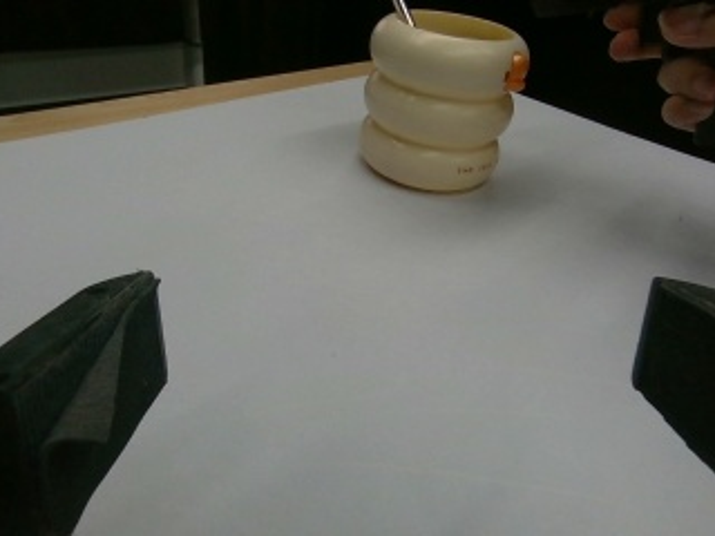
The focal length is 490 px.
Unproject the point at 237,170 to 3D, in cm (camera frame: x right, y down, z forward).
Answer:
(-8.2, -6.7, 33.2)

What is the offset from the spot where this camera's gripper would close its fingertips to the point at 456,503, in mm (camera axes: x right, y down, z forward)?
(26, 73, 52)

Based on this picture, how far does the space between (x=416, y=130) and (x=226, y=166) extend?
5.22 inches

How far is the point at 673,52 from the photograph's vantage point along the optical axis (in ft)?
0.922

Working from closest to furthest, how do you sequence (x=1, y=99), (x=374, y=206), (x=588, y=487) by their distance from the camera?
1. (x=588, y=487)
2. (x=374, y=206)
3. (x=1, y=99)

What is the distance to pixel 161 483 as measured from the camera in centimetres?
15.6

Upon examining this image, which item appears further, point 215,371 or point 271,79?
point 271,79

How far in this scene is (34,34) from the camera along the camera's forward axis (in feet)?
4.407

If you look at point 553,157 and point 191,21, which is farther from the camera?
point 191,21

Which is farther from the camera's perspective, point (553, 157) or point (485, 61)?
point (553, 157)

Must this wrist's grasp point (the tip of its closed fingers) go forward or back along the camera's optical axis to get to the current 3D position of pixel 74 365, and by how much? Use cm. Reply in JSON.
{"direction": "back", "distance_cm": 5.0}

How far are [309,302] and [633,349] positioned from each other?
0.161m

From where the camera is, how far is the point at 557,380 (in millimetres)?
217

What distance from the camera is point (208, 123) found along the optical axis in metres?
0.390

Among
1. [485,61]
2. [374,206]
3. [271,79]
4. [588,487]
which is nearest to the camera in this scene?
[588,487]

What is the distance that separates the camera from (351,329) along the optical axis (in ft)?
0.738

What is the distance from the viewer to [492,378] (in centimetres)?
21.3

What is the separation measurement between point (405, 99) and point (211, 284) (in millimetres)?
165

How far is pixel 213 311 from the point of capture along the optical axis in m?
0.222

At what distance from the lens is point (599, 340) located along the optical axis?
24.2cm

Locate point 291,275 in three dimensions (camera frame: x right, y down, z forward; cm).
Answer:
(-3.4, 0.4, 25.0)

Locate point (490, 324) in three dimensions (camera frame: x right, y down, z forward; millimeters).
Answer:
(65, 28, 240)

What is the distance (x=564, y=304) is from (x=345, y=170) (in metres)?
0.175

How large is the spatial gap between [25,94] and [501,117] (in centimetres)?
158.5

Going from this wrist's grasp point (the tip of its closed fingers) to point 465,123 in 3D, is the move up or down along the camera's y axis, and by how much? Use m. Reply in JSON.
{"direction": "up", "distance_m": 0.097}

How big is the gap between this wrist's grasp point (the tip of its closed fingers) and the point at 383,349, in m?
0.108

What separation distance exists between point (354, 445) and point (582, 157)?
35.7cm
